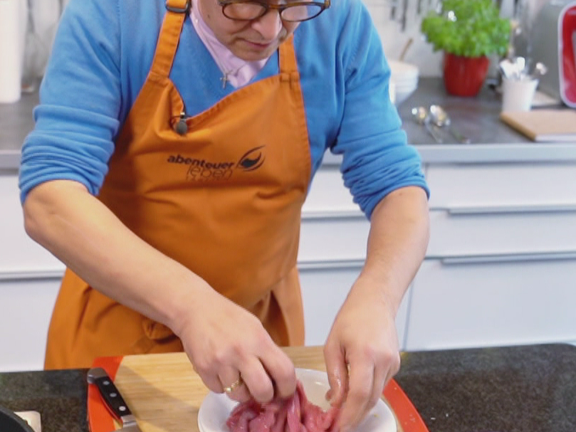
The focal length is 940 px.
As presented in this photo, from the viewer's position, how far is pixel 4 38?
243 cm

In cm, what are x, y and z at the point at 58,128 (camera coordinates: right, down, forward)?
(-30, -11, 119)

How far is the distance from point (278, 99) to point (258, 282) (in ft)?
0.99

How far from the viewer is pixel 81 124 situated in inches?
47.6

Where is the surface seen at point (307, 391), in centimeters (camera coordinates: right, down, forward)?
(2, 22, 118)

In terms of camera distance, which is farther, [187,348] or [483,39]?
[483,39]

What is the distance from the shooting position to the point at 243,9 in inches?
43.6

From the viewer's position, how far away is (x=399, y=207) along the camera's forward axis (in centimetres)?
135

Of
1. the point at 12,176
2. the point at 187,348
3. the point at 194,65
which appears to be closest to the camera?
the point at 187,348

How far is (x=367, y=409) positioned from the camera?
42.7 inches

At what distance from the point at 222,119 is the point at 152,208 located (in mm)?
175

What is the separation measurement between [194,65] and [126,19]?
116 mm

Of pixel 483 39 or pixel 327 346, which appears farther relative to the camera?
pixel 483 39

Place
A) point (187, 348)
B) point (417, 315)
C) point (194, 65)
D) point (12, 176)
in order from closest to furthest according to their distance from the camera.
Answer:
1. point (187, 348)
2. point (194, 65)
3. point (12, 176)
4. point (417, 315)

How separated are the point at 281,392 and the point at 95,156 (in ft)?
1.31

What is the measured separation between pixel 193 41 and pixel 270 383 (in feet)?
1.70

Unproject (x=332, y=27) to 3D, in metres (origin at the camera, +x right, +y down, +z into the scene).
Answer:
(0.06, -0.28, 1.36)

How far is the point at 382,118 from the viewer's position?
1.42 meters

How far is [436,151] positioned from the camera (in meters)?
2.40

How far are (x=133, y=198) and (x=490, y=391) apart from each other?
568mm

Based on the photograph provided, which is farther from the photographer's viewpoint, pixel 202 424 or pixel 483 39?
pixel 483 39

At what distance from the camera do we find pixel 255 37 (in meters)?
1.16

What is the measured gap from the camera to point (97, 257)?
113 centimetres
